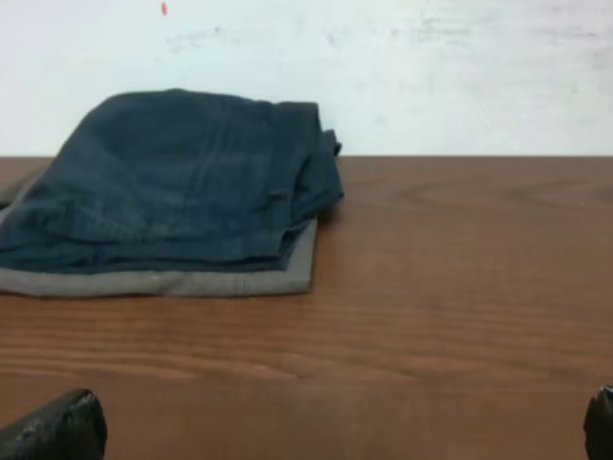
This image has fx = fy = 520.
the black garment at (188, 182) along-axis distance ahead of gripper: 0.353 m
left or right from the gripper to the black garment: left
